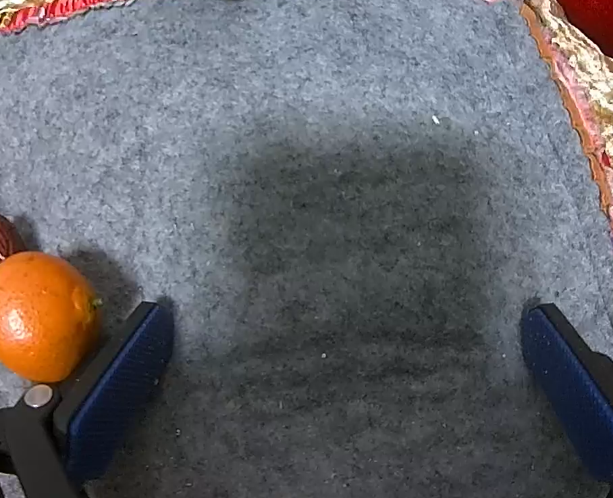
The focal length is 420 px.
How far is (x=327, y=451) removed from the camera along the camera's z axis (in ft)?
0.304

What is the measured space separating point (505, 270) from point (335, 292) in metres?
0.048

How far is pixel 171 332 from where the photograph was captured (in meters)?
0.103

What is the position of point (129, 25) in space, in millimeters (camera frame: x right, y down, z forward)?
(-71, -83, 133)

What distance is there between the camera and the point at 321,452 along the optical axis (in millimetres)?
93

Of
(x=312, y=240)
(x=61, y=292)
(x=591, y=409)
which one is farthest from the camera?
(x=312, y=240)

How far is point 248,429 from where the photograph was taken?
0.312 ft

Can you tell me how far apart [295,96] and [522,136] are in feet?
0.247

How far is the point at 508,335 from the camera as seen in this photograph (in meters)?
0.101

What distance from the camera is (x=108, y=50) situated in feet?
0.428

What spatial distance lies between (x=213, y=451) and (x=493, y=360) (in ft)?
0.245

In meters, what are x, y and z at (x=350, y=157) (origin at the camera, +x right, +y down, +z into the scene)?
(0.013, -0.026, 0.118)

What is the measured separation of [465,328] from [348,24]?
108 millimetres

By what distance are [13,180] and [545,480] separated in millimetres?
185

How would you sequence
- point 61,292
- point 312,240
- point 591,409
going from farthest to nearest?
point 312,240 > point 61,292 > point 591,409

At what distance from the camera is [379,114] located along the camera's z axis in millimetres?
122

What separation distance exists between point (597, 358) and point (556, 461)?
0.036 m

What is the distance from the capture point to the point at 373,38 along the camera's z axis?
0.426 feet

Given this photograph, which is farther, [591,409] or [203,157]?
[203,157]

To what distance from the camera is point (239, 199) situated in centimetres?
11.4

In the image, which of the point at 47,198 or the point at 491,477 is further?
the point at 47,198

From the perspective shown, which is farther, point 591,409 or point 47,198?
point 47,198

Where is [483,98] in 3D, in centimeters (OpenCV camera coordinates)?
(5.9, -5.0, 12.4)
